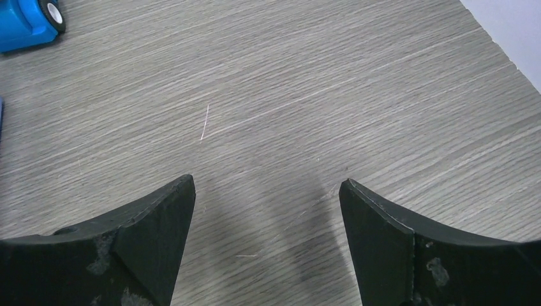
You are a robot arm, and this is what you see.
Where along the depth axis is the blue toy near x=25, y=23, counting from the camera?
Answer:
about 199 millimeters
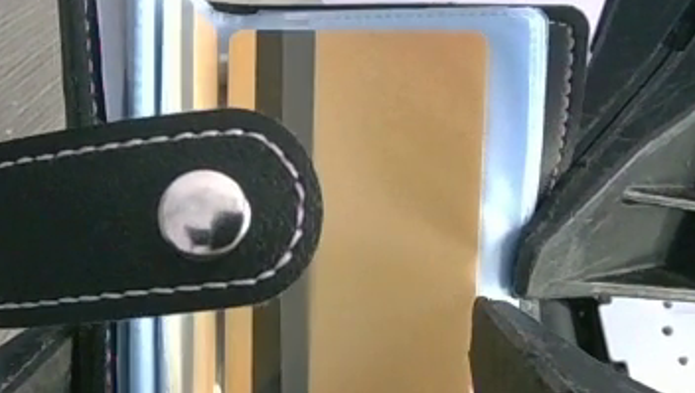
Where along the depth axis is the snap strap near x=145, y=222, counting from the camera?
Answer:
about 98 millimeters
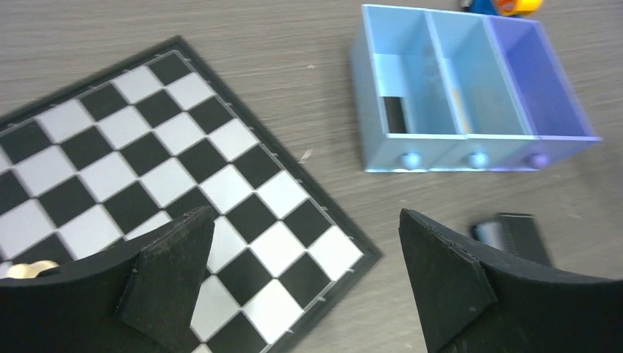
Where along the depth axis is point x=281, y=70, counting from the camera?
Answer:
about 375 millimeters
